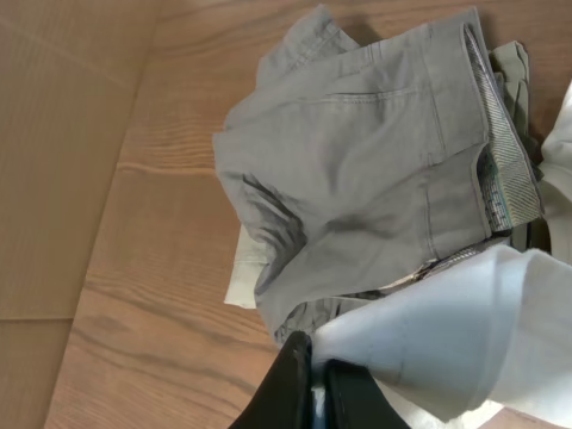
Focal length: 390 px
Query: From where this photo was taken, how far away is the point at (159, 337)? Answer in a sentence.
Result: The camera sees the point at (159, 337) at a depth of 20.3 inches.
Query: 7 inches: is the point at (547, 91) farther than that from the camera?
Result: Yes
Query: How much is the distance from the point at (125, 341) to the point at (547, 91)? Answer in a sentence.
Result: The point at (547, 91) lies at a distance from the point at (125, 341) of about 22.8 inches.
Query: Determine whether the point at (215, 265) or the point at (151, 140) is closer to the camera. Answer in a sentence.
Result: Of the point at (215, 265) and the point at (151, 140), the shallower in depth is the point at (215, 265).
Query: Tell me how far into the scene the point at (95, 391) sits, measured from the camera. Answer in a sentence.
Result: The point at (95, 391) sits 22.1 inches from the camera.
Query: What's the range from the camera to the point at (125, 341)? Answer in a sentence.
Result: The point at (125, 341) has a depth from the camera of 21.6 inches.
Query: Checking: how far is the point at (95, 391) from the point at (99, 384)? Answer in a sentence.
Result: The distance separating the point at (95, 391) and the point at (99, 384) is roughly 0.4 inches.
